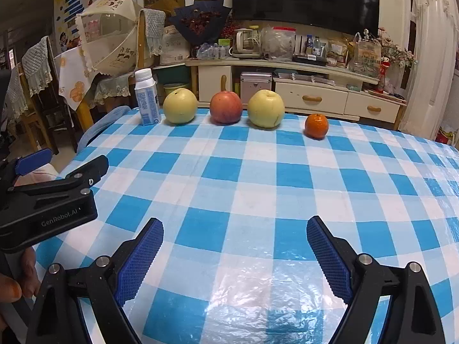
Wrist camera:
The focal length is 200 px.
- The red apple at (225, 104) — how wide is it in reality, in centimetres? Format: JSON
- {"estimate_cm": 7.0}
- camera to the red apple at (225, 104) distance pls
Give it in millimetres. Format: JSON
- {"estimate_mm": 396}
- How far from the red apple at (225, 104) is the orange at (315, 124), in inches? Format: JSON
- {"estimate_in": 7.5}
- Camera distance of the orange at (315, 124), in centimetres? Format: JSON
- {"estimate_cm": 36.6}
